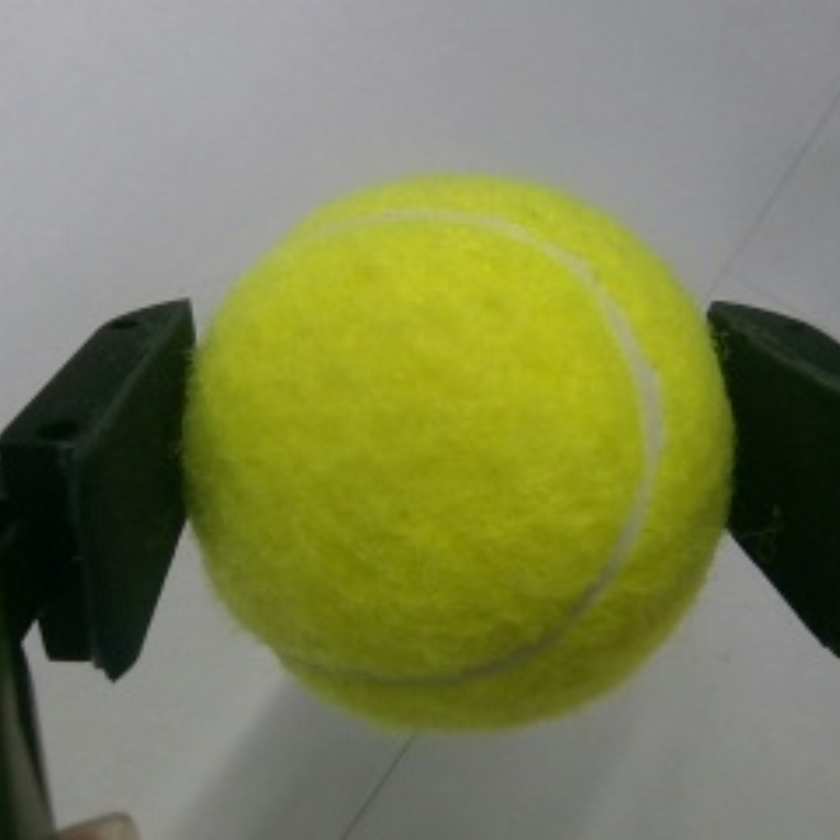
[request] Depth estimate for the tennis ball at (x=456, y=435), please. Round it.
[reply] Depth: 0.08m.
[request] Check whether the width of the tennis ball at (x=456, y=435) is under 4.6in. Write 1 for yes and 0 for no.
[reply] 1
